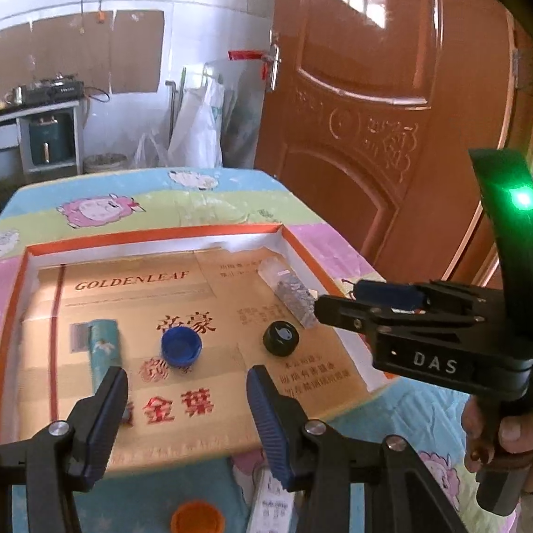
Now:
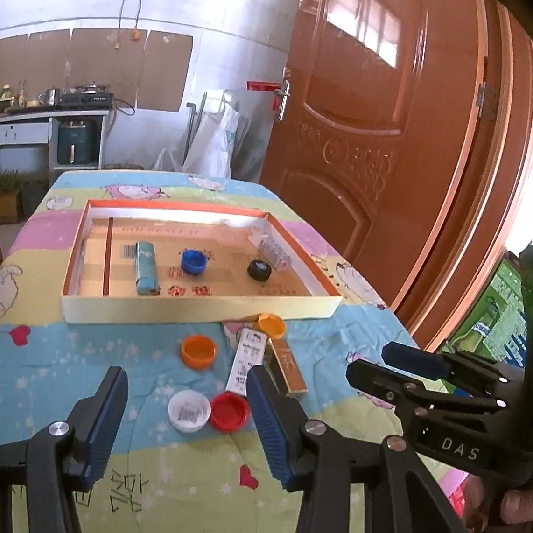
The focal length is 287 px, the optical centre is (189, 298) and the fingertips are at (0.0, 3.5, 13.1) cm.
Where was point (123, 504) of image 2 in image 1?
out of view
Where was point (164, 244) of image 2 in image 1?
[135, 312]
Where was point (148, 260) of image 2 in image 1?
[109, 360]
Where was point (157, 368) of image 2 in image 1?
out of view
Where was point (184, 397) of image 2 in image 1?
out of view
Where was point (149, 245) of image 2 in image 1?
[110, 325]
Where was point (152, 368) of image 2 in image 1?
out of view
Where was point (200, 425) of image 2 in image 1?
out of view
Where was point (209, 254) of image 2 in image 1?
[204, 319]
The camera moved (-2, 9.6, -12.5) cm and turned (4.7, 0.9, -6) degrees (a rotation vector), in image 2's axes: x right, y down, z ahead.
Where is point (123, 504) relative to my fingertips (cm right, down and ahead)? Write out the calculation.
Same point in image 1: out of view, so can't triangulate
Depth ~ 14.0 cm
Right of the camera ~ -4.1 cm
Down from the camera ~ 12.7 cm
From the fingertips = (right, down, depth) - fingertips = (-4.1, 12.7, 14.0) - (0.0, 3.5, 13.1) = (-4.1, 9.2, 0.9) cm
If I closed now, would that point be between the fingertips? no
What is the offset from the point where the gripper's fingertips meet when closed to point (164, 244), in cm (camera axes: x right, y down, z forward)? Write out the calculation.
Same point in image 1: (135, 312)
Lens distortion: small
Without the rotation = (135, 312) rotated by (-4.7, -0.9, 6) degrees = (128, 330)
Shift in y = 330 - 244 = 86 px
Pixels from centre = 330 - 298 = 32 px
Depth = (focal length * move down - pixels from centre * move ahead) / shift = (287 * 9.6 - 32 * (-12.5)) / 86 = (2755.2 - (-400)) / 86 = 3155.2 / 86 = 36.7 cm
Right of the camera = (x - centre x) * depth / focal length = (164 - 189) * 36.7 / 287 = -3.2 cm
Down from the camera = (y - centre y) * depth / focal length = (244 - 298) * 36.7 / 287 = -6.9 cm
From the fingertips = (right, down, depth) - fingertips = (-3.2, -6.9, 36.7) - (0.0, 3.5, 13.1) = (-3.2, -10.4, 23.6) cm
If I closed now, would that point be between the fingertips? no
